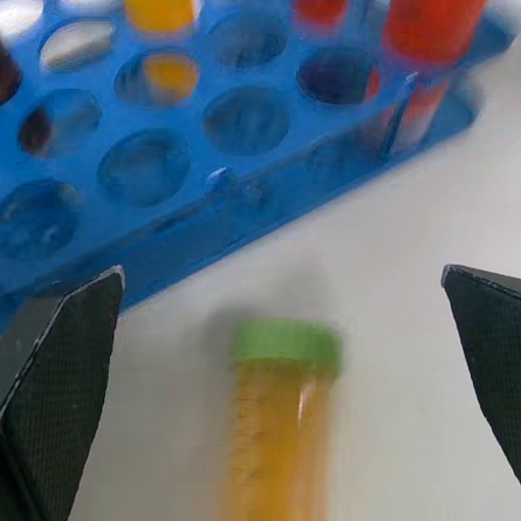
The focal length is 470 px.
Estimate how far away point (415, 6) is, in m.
0.14
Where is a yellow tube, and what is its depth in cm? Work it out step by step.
Location: (286, 360)
Edge pixels: (235, 418), (327, 424)
Apparent size = √((327 - 235)² + (424 - 418)²) = 92 px
Physical size ≈ 2.6 cm
Distance from the camera = focal length × physical size / apparent size = 470 × 2.6 / 92 = 13.3 cm
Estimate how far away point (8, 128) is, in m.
0.16
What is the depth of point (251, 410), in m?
0.13
